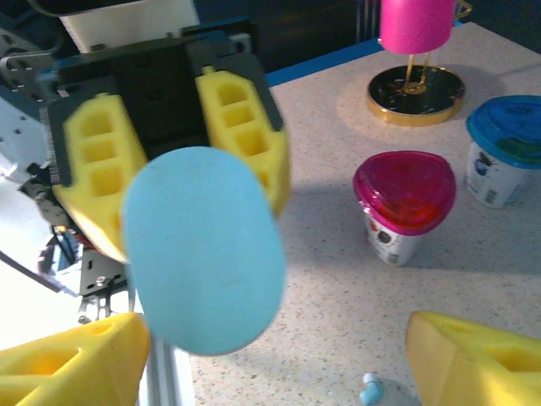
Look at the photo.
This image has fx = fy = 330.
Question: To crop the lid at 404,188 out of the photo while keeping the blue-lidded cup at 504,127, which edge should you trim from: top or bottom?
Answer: Bottom

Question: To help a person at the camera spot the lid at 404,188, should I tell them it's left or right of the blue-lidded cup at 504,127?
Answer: Left

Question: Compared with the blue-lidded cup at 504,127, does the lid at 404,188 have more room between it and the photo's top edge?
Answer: Yes

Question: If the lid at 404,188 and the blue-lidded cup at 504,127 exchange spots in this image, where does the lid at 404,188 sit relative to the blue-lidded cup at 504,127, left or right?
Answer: Right

